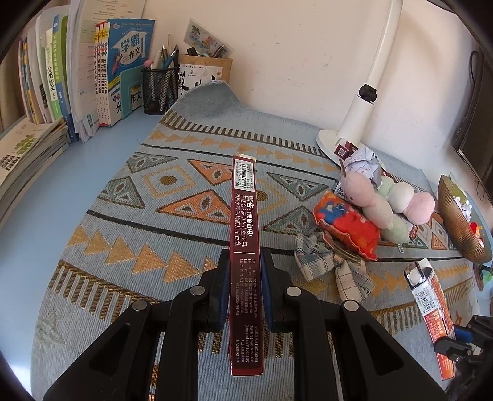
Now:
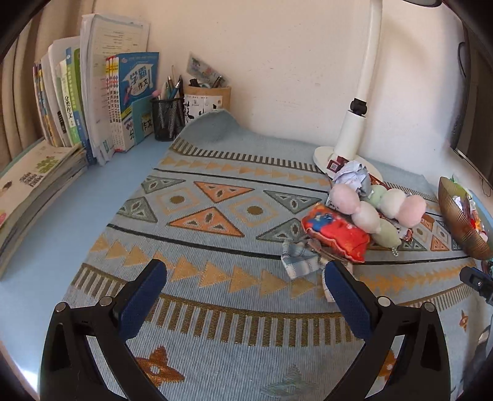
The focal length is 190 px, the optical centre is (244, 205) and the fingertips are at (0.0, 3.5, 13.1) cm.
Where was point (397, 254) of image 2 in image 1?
[403, 251]
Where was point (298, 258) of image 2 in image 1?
[313, 256]
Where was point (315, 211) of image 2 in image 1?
[325, 200]
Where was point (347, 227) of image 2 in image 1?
[361, 220]
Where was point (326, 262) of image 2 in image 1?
[340, 260]
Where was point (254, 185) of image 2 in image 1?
[256, 166]
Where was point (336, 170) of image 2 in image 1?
[343, 156]
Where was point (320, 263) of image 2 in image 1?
[334, 261]
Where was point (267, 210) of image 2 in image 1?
[272, 196]
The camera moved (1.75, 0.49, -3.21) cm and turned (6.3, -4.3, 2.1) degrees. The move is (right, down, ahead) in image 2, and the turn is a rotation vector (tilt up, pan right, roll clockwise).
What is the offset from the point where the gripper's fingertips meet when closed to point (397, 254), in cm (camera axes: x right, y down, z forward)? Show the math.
In image 1: (403, 251)
Lens distortion: too large to triangulate
Depth by eye ≈ 19.0 cm
Right of the camera ≈ 20.9 cm
Down from the camera ≈ 6.7 cm
From the fingertips = (right, down, depth) − fingertips = (20.9, 6.7, 19.0) − (0.0, 3.5, 13.1) = (20.9, 3.2, 5.9) cm
If I closed now, would that point be between the fingertips? no
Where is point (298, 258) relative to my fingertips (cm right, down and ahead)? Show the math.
In image 1: (313, 256)
Lens distortion: small
Without the rotation = (313, 256) rotated by (-6.3, 4.3, -2.1) degrees = (335, 278)
Shift in x = 335 − 298 = 37 px
Pixels from centre = 335 − 244 = 91 px
Depth = (focal length × move right − pixels from centre × move ahead) ÷ shift = (190 × 1.75 − 91 × (-3.21)) ÷ 37 = (332.5 − (-292.11)) ÷ 37 = 624.61 ÷ 37 = 16.9 cm
Right of the camera ≈ 5.1 cm
Down from the camera ≈ 5.0 cm
From the fingertips = (right, down, depth) − fingertips = (5.1, 5.0, 16.9) − (0.0, 3.5, 13.1) = (5.1, 1.5, 3.8) cm
If I closed now, would that point be between the fingertips? no
